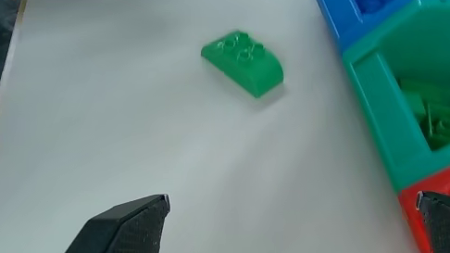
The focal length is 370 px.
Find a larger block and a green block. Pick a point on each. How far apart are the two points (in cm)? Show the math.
Larger block: at (399, 49), depth ≈ 25.8 cm
Green block: at (241, 56), depth ≈ 27.7 cm
Gap across the image ≈ 11.4 cm
Depth gap = 27.7 - 25.8 = 1.9 cm
Straight-line distance = sqrt(gap across the image^2 + depth gap^2) = sqrt(11.4^2 + 1.9^2) = 11.6 cm
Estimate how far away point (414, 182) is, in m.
0.213
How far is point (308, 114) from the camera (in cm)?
28.0
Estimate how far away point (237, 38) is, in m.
0.290
